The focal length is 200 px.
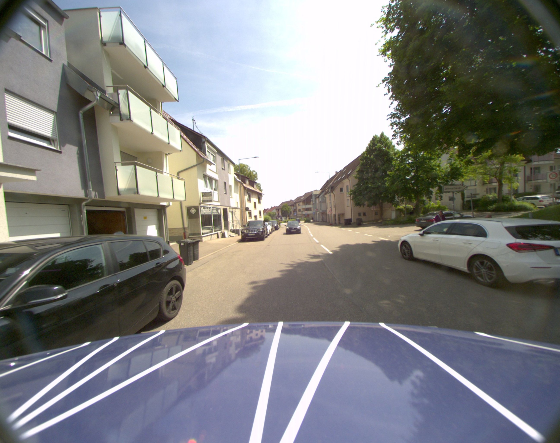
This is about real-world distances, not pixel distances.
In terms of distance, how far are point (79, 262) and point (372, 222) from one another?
3517 cm

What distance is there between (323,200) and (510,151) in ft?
158

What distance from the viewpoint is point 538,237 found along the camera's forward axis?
367 centimetres

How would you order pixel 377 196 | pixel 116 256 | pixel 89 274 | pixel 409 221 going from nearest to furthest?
pixel 89 274
pixel 116 256
pixel 409 221
pixel 377 196

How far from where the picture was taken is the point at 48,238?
20.1ft

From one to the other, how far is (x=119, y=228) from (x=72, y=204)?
9.59 feet

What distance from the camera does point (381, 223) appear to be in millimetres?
29473

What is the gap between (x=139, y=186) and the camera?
7.71 meters

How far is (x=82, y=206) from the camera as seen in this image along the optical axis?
6.69 meters

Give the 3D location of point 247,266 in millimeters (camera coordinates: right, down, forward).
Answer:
(-1285, 1622, 7537)

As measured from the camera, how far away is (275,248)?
39.8ft

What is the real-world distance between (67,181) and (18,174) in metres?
2.45

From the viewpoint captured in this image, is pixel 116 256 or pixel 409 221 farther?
pixel 409 221

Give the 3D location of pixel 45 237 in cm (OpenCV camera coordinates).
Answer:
(-725, 43, 604)

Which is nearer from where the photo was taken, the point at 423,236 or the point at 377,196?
the point at 423,236

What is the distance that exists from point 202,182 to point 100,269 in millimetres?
14082

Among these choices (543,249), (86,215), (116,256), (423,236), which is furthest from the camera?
(86,215)

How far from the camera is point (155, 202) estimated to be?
9.45 m

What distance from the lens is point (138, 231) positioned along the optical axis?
1005 cm

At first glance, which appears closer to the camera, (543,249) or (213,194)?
(543,249)

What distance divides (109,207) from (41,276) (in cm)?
815

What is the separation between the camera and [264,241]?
16306mm

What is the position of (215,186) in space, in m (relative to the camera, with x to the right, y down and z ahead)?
(-6.23, -3.57, 18.73)
